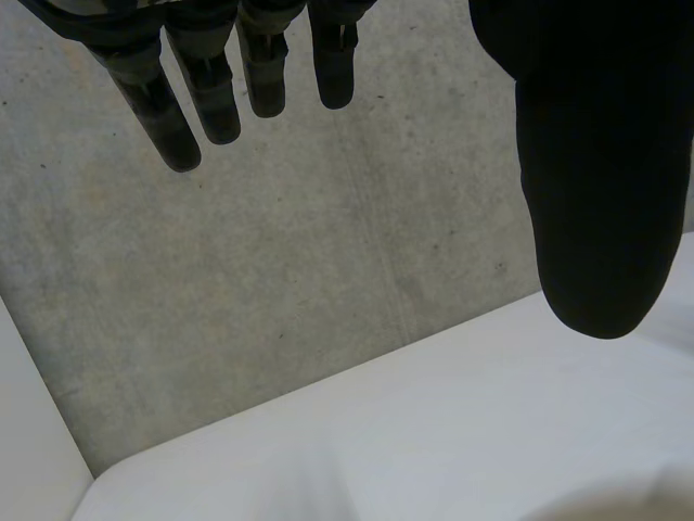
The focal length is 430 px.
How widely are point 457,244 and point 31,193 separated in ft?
2.246

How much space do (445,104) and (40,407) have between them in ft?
2.621

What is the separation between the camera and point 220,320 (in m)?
0.705

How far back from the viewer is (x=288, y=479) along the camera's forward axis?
536 mm

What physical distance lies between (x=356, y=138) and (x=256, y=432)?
1.641 ft

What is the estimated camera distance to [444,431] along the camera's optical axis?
512mm

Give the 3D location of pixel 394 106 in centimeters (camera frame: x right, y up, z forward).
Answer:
(7.8, 26.5, 71.5)

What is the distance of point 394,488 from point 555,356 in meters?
0.291

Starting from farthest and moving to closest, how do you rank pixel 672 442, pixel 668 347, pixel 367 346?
pixel 367 346 > pixel 668 347 > pixel 672 442

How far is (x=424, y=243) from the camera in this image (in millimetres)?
762

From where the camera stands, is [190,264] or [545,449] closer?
[545,449]

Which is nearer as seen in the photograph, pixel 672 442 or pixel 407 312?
pixel 672 442

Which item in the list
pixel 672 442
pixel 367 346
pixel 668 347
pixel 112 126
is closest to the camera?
pixel 672 442

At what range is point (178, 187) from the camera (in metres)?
0.661

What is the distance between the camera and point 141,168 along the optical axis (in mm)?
646

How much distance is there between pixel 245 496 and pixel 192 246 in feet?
1.219

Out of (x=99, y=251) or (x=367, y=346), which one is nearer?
(x=99, y=251)

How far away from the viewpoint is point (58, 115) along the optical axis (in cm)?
61.2

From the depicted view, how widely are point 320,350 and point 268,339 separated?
0.305 ft

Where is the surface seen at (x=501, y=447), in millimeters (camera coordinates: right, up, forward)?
(164, -197, 453)

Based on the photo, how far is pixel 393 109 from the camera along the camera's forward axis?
2.348ft

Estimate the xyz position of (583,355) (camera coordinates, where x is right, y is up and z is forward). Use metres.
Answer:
(0.313, -0.121, 0.561)

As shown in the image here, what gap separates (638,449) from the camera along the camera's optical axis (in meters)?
0.394
